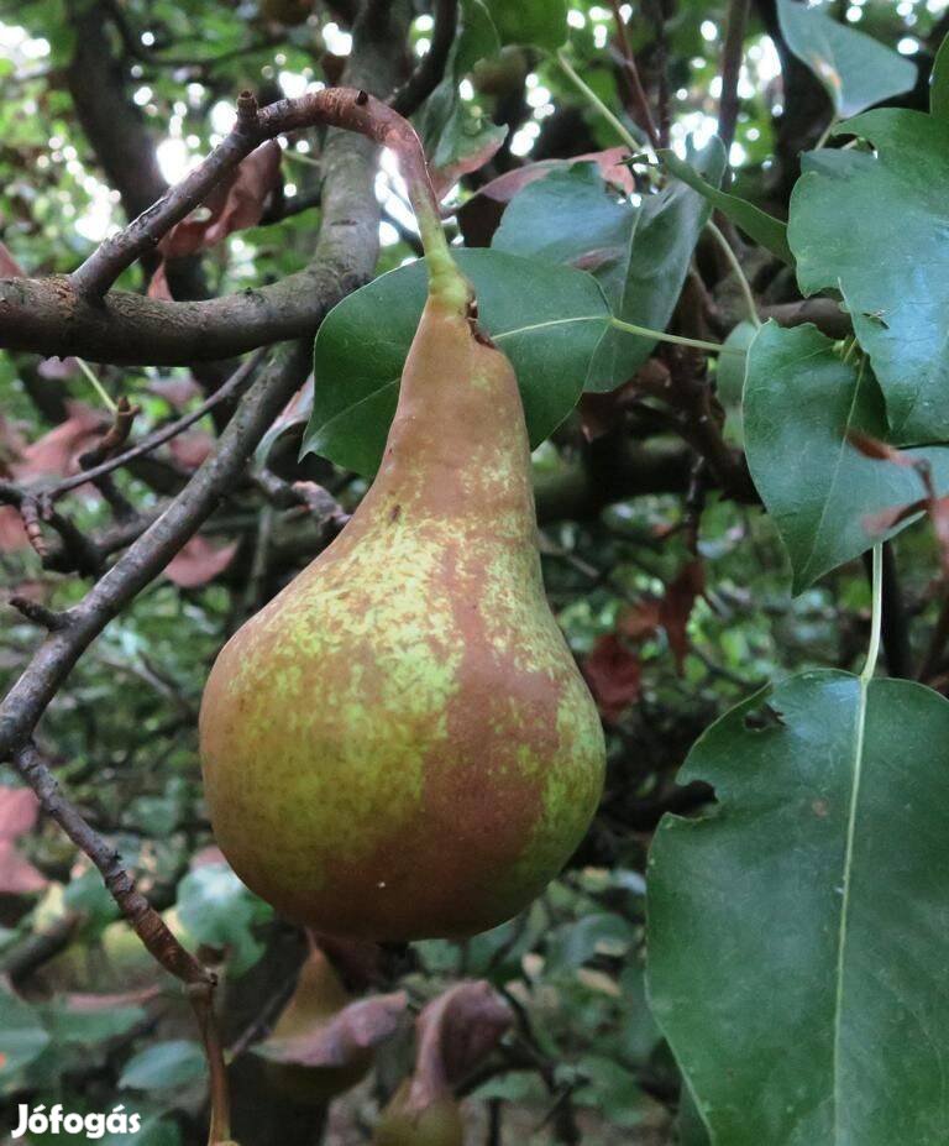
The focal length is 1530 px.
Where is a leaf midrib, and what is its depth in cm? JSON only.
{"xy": [847, 895], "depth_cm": 27.2}
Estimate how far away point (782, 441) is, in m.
0.286
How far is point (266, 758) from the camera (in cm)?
25.8
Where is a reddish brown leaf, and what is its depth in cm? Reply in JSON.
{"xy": [341, 1034], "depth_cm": 44.8}
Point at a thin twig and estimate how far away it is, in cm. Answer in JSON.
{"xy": [241, 147], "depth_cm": 27.4}
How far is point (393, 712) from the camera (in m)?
0.252
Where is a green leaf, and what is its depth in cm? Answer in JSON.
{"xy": [507, 312], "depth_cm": 30.7}
